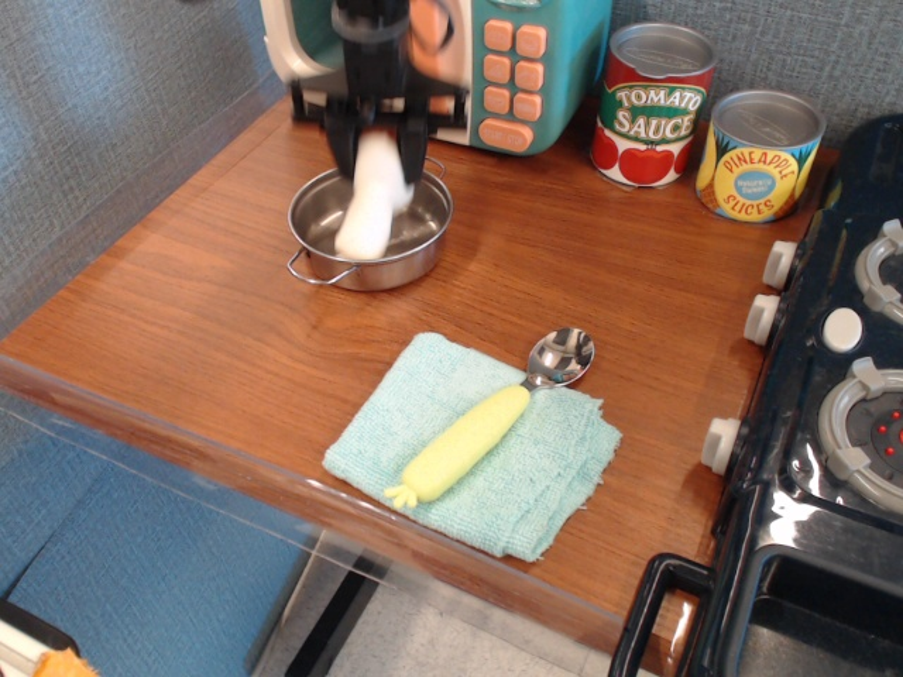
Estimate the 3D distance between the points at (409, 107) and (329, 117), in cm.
4.6
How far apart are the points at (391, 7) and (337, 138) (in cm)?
8.9
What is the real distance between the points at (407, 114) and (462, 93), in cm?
3.6
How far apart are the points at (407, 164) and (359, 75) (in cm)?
6.3
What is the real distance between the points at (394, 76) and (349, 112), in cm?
4.3
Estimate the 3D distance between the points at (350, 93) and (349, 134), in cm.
3.1
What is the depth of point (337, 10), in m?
0.431
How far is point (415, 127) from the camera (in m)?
0.478
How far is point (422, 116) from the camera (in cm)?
47.9
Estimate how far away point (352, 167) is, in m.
0.510
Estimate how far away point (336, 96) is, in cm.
48.3
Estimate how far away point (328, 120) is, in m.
0.480
